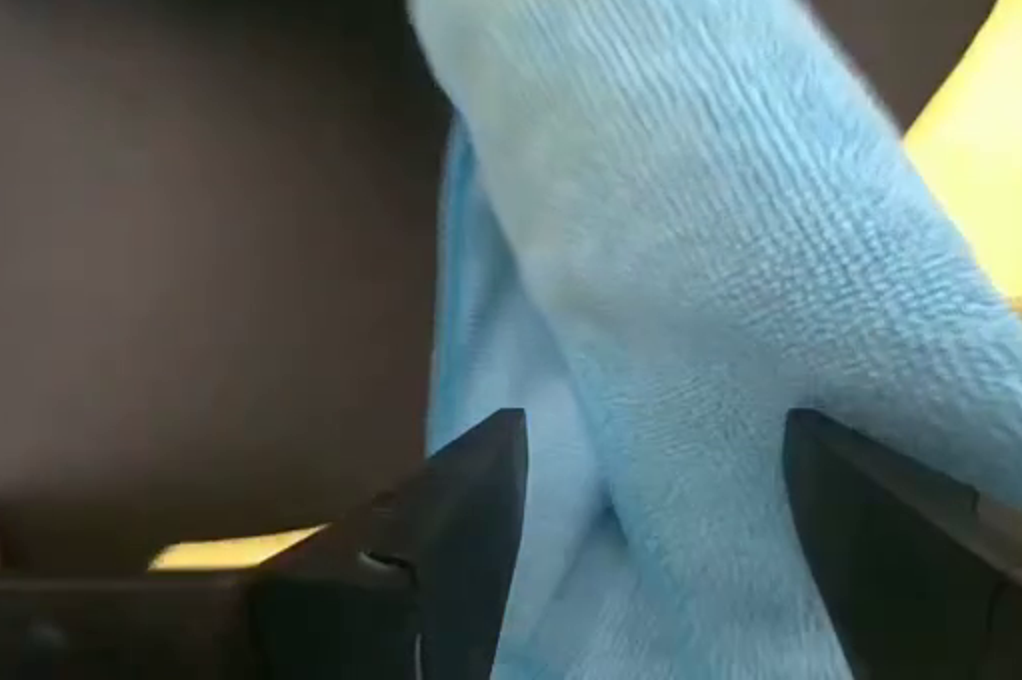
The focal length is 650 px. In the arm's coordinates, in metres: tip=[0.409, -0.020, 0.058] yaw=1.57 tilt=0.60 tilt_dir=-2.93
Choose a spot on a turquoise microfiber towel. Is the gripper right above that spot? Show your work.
Turquoise microfiber towel: at (709, 273)
Spot straight below the gripper: (665, 438)
Offset right in the image ≈ 0.008 m
Offset up in the image ≈ 0.026 m
Image right, in the arm's axes = (cos(yaw), sin(yaw)) = (cos(1.57), sin(1.57)) = (0.001, 1.000)
Image up, in the arm's axes = (-sin(yaw), cos(yaw)) = (-1.000, 0.001)
Move = offset right * image right + offset up * image up = 0.008 * (0.001, 1.000) + 0.026 * (-1.000, 0.001) = (-0.026, 0.008) m
New position = tip + move = (0.409, -0.020) + (-0.026, 0.008) = (0.383, -0.012) m
Length of the move = sqrt((-0.026)^2 + 0.008^2) = 0.027 m
Lined up (within 0.02 m)? 0.027 >= 0.02, so no
